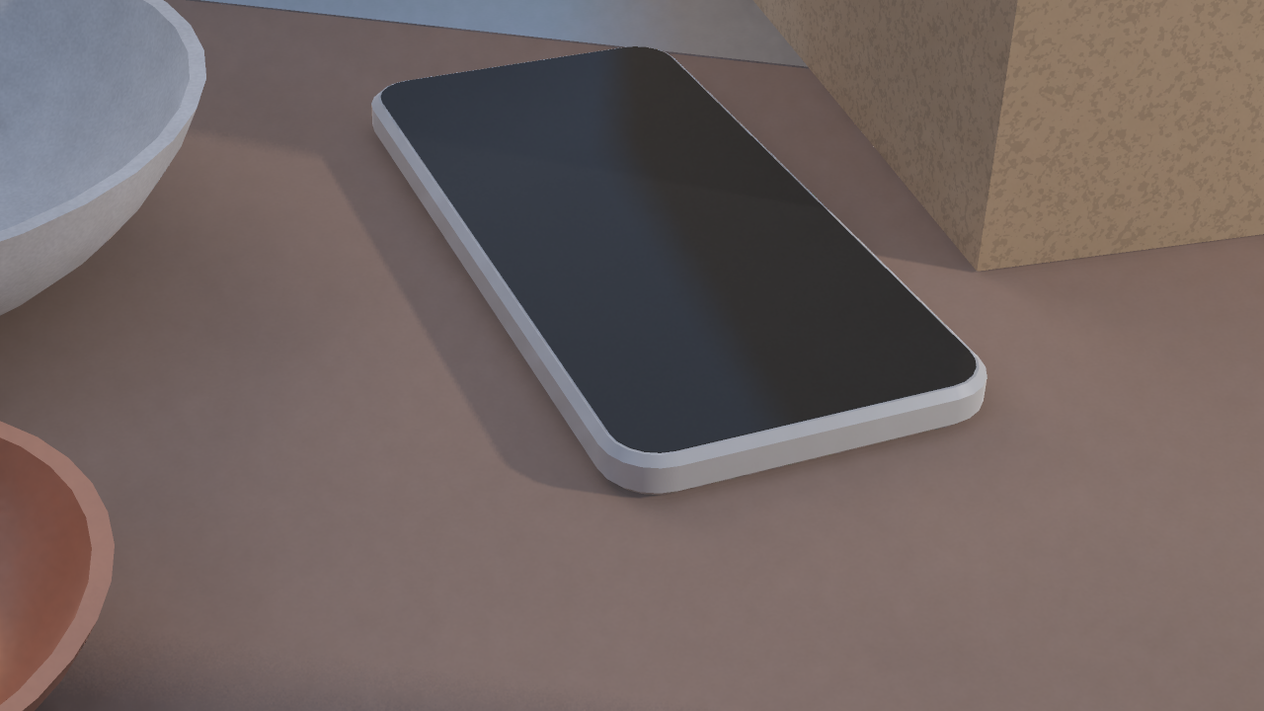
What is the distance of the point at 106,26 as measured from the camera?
0.37 m

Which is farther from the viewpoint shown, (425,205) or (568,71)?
(568,71)

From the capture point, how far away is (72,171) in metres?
0.36

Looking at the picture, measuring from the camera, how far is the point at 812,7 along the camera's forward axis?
42.6 centimetres

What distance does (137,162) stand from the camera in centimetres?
31.1

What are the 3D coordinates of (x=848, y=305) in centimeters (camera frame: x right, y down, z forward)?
(3.9, -0.9, 33.2)

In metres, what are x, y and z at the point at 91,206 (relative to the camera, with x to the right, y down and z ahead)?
(-0.088, -0.024, 0.301)

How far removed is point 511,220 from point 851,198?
0.07 m

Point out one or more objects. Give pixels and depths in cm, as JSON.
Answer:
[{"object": "phone", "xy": [670, 271], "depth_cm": 34.1}]

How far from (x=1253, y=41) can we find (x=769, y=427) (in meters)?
0.13

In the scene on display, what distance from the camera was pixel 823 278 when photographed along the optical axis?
1.114 ft

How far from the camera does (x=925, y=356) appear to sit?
319 millimetres

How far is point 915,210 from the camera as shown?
0.38 metres

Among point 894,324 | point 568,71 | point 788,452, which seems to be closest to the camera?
point 788,452

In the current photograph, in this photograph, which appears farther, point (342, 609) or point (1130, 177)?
point (1130, 177)

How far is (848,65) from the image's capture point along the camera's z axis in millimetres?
409

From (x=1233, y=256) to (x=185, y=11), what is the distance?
251mm

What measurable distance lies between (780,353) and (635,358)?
0.03 metres
